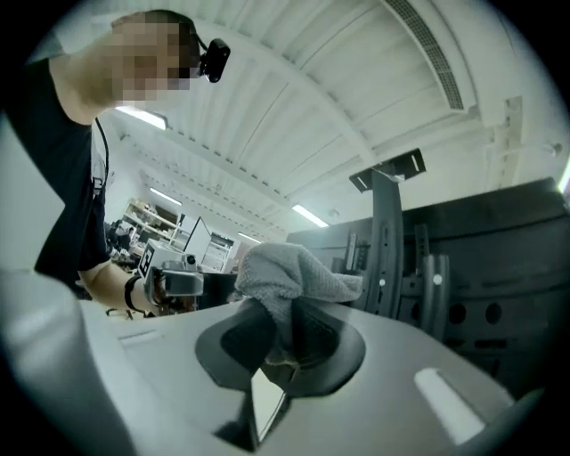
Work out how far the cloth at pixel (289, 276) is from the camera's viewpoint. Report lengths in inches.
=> 3.7 inches
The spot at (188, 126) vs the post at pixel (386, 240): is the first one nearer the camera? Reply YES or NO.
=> NO
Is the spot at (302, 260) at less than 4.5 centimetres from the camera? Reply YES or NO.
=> NO
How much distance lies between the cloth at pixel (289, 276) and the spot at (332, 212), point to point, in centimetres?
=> 202.7 centimetres
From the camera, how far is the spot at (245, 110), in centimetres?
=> 123.7 centimetres
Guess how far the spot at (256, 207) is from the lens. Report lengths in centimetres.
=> 335.3 centimetres
